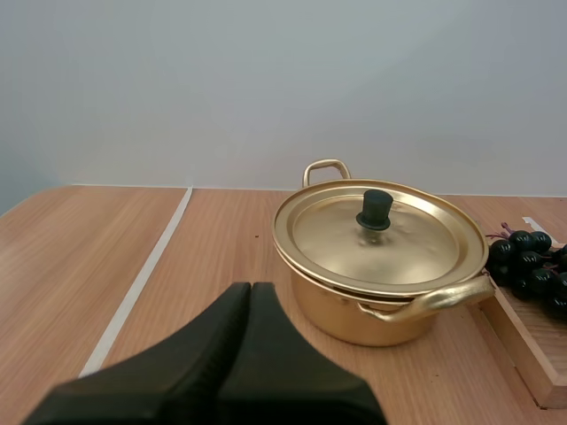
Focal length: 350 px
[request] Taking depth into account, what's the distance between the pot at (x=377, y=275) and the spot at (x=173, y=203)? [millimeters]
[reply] 318
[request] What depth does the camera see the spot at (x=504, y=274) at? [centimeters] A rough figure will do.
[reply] 31
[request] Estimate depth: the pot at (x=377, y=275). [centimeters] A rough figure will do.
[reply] 23
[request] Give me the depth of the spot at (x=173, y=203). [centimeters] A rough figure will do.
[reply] 46
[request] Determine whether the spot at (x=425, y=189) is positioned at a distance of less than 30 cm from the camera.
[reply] nope
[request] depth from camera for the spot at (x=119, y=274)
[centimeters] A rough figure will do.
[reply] 34
